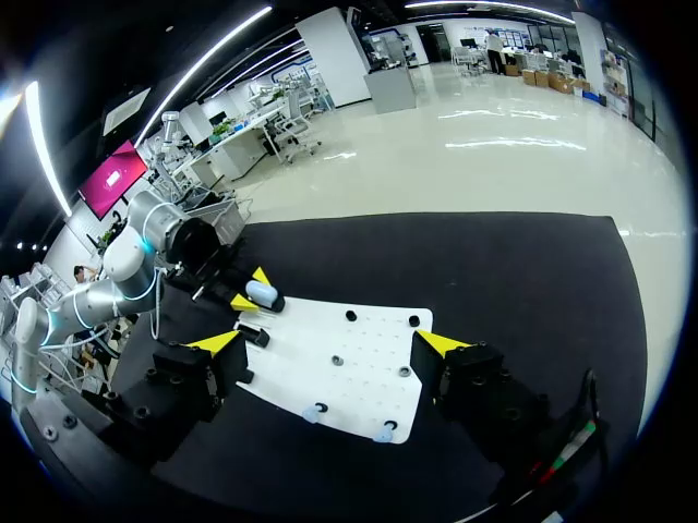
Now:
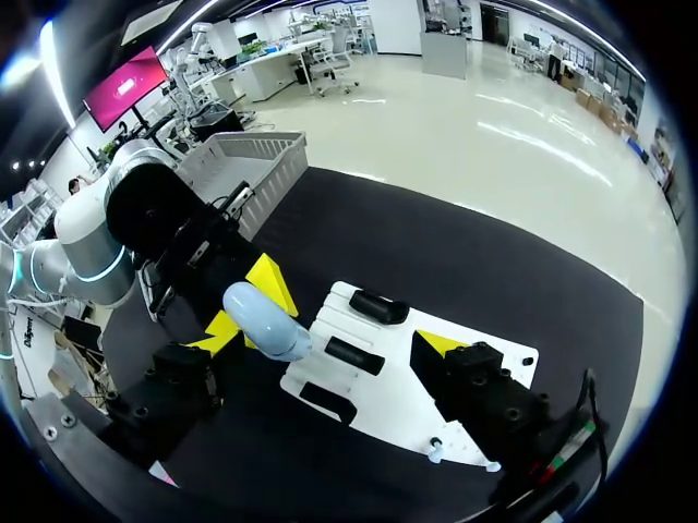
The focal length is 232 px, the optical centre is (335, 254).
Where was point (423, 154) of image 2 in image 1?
[386, 190]
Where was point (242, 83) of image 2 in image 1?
[219, 164]
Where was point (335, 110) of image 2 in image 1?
[304, 173]
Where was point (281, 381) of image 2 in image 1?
hidden
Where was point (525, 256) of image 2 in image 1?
[410, 232]
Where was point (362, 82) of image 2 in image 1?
[324, 139]
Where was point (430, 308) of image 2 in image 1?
[315, 297]
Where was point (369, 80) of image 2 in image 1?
[331, 135]
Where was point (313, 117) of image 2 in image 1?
[288, 182]
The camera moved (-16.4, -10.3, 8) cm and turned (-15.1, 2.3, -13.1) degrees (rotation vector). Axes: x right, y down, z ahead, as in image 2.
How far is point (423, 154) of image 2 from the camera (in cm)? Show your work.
Match in image 1: (386, 190)
Lens distortion: too large to triangulate
Estimated depth ≈ 151.3 cm
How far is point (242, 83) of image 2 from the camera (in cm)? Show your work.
Match in image 1: (219, 164)
Lens distortion: too large to triangulate
Estimated depth ≈ 266.5 cm
